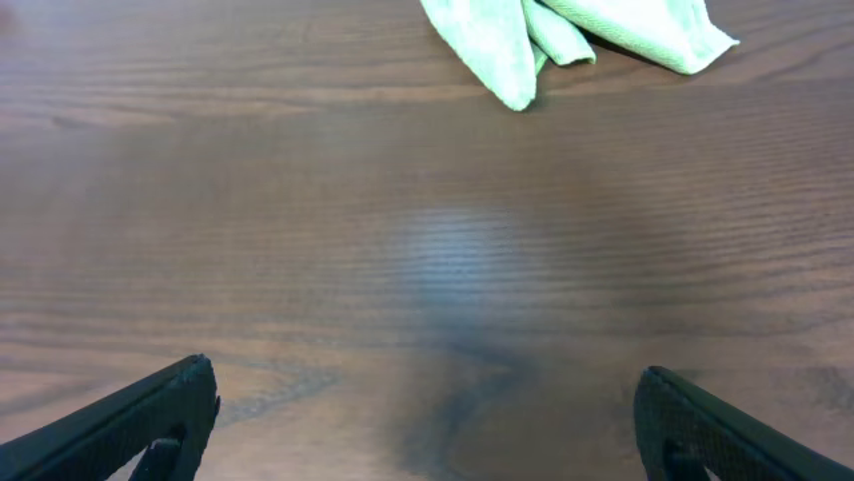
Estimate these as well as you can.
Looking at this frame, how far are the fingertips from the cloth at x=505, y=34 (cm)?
23.9 centimetres
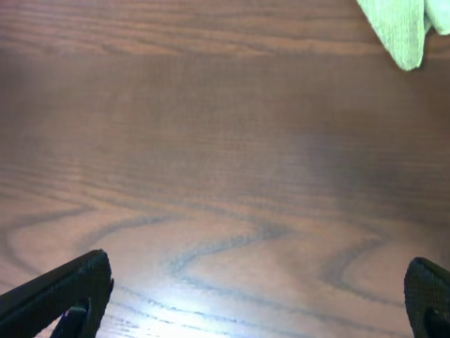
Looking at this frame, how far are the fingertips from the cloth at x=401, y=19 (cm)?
28.1 centimetres
